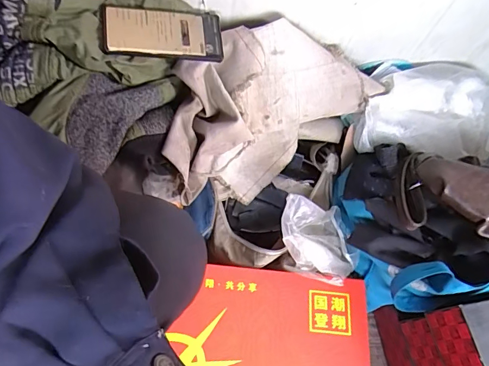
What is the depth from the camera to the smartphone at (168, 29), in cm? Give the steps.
Edges: (101, 27), (221, 37)
Real size across the line of sight ~ 16.3 cm
Size in the image = sqrt((221 - 101)**2 + (37 - 27)**2) = 120 px
Focal length ~ 400 px
Depth = focal length * real size / size in the image = 400 * 16.3 / 120 = 54.3 cm
